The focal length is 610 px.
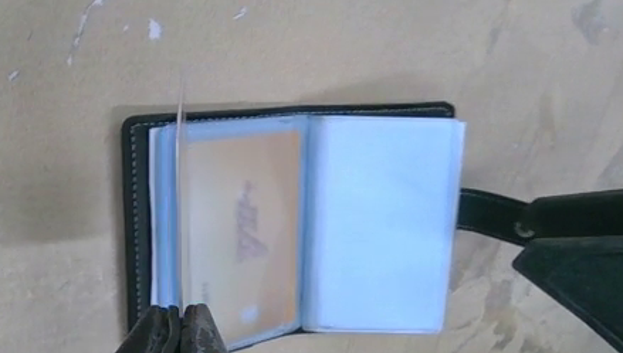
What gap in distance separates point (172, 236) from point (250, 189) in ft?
0.12

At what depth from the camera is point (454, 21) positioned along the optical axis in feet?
1.03

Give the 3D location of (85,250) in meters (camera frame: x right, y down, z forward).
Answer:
(-0.083, 0.027, 0.214)

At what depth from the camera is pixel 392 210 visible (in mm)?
267

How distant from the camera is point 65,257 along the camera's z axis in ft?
0.69

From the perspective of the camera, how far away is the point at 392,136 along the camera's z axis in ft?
0.86

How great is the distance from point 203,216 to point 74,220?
4.9 centimetres

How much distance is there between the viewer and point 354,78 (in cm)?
28.0

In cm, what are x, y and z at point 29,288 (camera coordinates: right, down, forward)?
(-10.1, 4.0, 20.3)

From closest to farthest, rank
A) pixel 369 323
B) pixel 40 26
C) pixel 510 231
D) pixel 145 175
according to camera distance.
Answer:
pixel 40 26 → pixel 145 175 → pixel 369 323 → pixel 510 231

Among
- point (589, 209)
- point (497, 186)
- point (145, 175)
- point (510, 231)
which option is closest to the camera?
point (145, 175)

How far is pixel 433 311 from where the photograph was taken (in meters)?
0.28

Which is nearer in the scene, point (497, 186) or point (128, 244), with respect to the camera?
point (128, 244)

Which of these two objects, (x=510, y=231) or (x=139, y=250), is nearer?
(x=139, y=250)

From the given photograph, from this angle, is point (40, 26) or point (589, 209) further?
point (589, 209)

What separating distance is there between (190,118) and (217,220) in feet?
0.13

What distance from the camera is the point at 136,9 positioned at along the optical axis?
213 millimetres

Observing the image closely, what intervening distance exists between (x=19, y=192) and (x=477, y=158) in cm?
23.7

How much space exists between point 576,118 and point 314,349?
21.6cm

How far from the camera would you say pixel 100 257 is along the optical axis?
0.22 metres

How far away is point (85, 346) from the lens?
220 millimetres

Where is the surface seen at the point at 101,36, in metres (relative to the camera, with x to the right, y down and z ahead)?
(-0.073, -0.049, 0.206)

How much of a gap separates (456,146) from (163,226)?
12.6 cm
